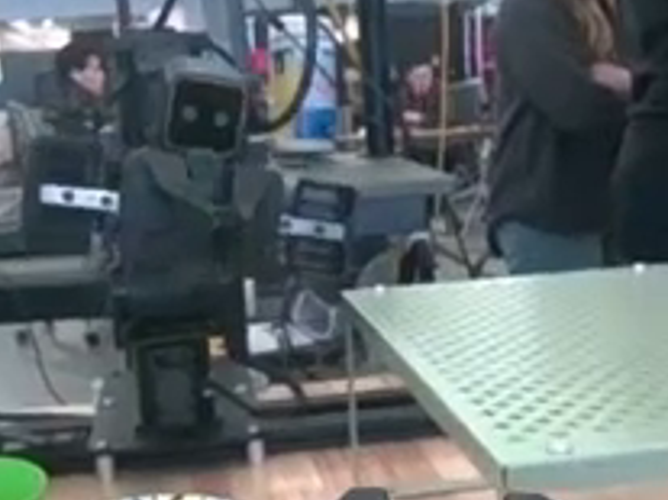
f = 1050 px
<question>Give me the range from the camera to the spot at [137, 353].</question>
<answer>It's about 750 millimeters away.</answer>
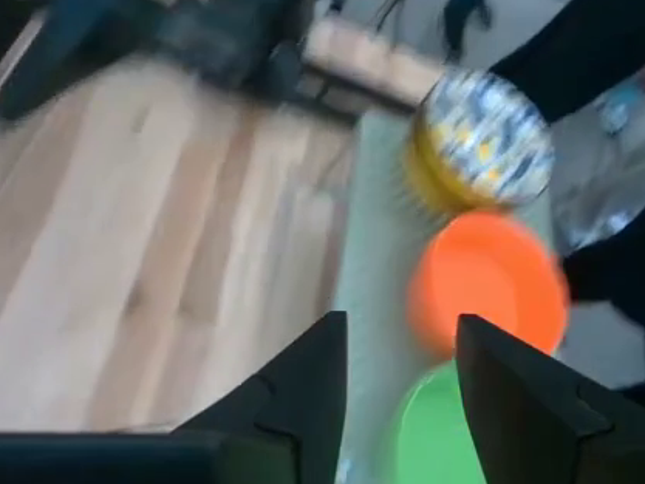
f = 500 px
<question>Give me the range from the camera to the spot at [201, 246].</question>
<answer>It's about 507 millimeters away.</answer>
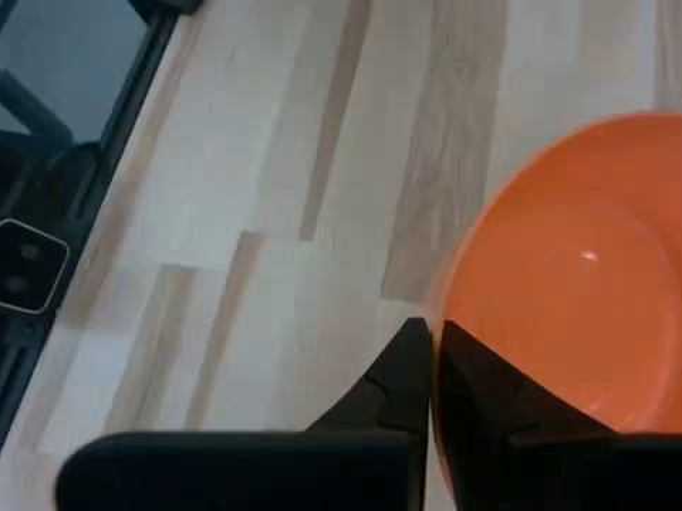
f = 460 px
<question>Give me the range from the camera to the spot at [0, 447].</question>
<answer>It's about 263 millimeters away.</answer>
